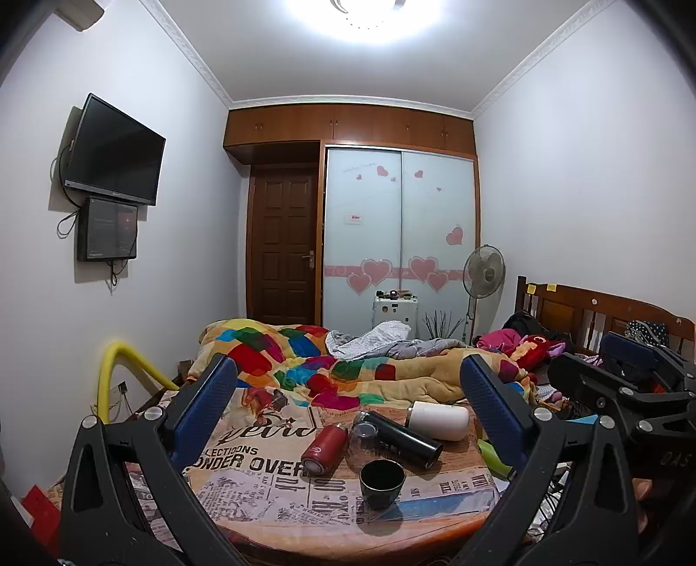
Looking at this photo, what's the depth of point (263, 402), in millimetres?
730
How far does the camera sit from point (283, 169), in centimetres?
294.9
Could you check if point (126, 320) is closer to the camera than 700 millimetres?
no
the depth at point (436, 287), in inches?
96.4
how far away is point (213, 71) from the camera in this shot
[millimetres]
1536
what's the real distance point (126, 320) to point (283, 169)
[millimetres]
2457
